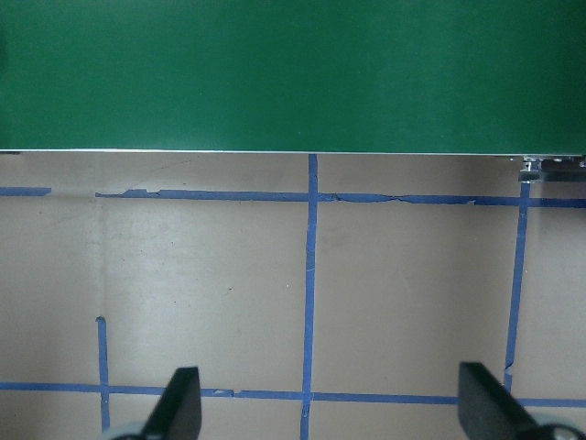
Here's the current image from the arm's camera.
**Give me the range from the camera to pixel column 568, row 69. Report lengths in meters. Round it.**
It's about 0.39m away.

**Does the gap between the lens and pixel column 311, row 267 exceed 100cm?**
no

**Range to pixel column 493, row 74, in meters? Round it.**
About 0.39m.

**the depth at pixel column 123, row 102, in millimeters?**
Pixel column 123, row 102 sits about 404mm away.

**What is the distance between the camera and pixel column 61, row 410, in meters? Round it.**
Looks like 0.52m.

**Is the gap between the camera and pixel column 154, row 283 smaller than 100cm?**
yes

